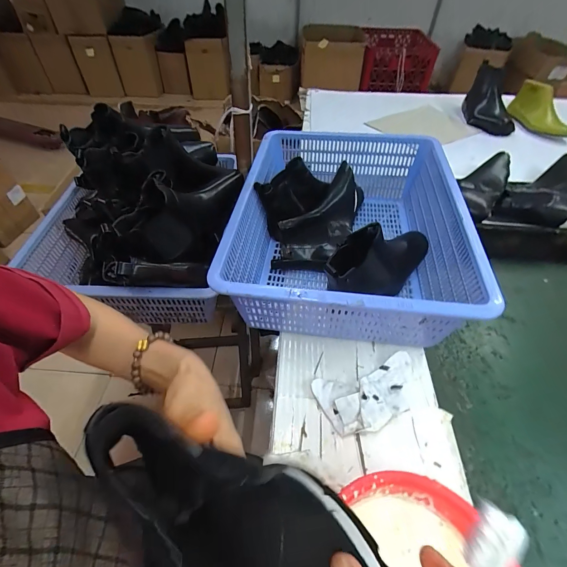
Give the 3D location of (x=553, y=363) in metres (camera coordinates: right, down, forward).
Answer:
(0.464, 0.136, 0.547)

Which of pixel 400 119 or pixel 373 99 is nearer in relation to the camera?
pixel 400 119

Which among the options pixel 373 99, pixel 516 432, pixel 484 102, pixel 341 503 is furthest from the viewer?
pixel 373 99

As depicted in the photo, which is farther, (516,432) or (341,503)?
(516,432)

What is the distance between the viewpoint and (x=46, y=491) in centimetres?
19.5

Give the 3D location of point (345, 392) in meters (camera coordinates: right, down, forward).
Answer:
(0.088, 0.156, 0.452)

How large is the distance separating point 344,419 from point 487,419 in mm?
231

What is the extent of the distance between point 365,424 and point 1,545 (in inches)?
14.51

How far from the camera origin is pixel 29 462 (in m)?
0.196

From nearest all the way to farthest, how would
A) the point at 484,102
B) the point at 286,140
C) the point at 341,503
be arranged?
the point at 341,503 → the point at 286,140 → the point at 484,102

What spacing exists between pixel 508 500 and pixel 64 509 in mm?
498

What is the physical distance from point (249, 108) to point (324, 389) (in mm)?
475

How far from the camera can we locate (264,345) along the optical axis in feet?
4.497

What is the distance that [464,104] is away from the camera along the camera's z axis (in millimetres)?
1089

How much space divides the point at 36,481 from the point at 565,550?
1.827ft

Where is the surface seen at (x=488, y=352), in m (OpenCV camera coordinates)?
(0.358, 0.120, 0.554)

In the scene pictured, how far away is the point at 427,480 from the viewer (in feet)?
1.091

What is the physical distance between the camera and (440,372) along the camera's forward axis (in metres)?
0.523

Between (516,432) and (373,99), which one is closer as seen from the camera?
(516,432)

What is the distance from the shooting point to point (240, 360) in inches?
53.72

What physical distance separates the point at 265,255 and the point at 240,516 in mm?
460

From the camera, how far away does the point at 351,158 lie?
0.709 meters

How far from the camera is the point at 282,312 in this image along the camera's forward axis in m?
0.461
